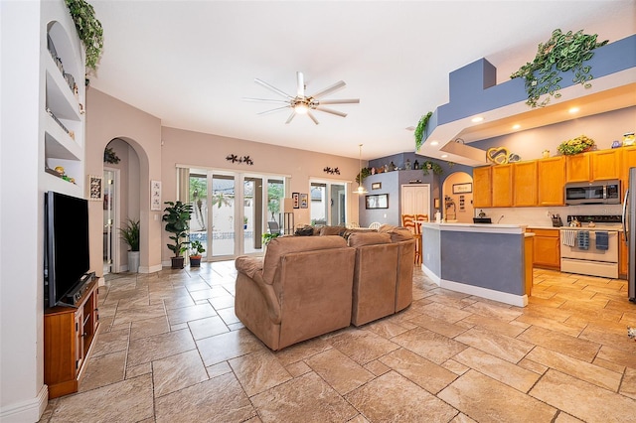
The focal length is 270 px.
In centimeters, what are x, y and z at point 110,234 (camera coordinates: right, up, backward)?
(-420, -47, -543)

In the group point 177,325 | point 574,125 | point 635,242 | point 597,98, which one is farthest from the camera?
point 574,125

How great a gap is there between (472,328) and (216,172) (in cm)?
619

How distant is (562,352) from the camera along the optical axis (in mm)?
2346

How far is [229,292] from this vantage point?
414 cm

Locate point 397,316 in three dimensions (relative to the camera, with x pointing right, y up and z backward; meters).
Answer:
(0.94, -1.24, -3.18)

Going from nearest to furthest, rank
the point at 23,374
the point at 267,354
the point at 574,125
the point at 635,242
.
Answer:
the point at 23,374 → the point at 267,354 → the point at 635,242 → the point at 574,125

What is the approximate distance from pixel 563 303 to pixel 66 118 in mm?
6252

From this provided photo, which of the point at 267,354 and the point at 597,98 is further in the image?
the point at 597,98

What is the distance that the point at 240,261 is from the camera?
9.12 ft

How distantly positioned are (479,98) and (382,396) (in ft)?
11.4

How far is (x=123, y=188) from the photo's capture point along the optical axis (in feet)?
18.2

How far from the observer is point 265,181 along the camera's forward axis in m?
7.55

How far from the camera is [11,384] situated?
1.52m

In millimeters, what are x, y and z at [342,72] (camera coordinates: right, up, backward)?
(331, 1885, -3641)

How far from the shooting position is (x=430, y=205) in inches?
322

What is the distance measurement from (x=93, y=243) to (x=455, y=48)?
19.1 feet

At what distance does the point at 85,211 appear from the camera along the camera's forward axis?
2.63m

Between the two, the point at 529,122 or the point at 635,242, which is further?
the point at 529,122

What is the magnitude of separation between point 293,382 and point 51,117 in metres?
2.59

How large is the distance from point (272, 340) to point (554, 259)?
604 centimetres

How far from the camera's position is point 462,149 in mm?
5652

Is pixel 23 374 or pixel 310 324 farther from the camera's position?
pixel 310 324
